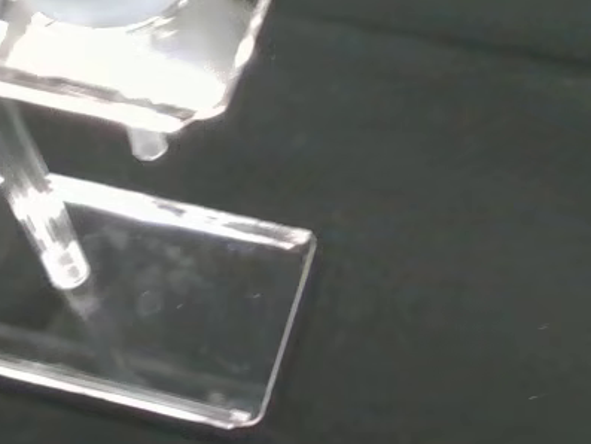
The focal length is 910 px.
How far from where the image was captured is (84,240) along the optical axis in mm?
414

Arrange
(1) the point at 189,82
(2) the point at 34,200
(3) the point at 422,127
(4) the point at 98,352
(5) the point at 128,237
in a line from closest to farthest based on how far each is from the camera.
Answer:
(1) the point at 189,82, (2) the point at 34,200, (4) the point at 98,352, (5) the point at 128,237, (3) the point at 422,127

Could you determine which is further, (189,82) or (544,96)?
(544,96)

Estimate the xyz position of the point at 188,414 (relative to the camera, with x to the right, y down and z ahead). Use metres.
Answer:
(-0.044, 0.078, 0.367)

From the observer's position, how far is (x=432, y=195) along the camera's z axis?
1.402 feet

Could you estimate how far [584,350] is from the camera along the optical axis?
381 mm

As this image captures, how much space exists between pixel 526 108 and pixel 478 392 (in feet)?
0.52

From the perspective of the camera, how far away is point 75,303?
0.40 meters

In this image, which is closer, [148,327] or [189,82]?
[189,82]

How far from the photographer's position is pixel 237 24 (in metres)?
0.23

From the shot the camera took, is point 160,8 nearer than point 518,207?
Yes

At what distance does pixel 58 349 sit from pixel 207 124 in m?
0.14

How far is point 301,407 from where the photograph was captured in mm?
369

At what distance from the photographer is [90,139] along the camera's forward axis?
0.45 meters

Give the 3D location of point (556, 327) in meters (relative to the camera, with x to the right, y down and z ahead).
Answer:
(0.112, 0.045, 0.387)

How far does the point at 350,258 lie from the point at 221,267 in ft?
0.19

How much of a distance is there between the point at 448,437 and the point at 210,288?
4.76 inches

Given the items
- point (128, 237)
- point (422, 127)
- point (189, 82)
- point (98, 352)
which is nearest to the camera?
point (189, 82)

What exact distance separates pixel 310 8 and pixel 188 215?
14.7 cm

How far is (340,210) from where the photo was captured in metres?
0.42

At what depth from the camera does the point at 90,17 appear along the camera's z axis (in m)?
0.22

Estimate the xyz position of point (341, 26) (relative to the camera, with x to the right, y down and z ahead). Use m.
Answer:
(0.025, -0.104, 0.490)

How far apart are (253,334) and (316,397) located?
0.04 meters
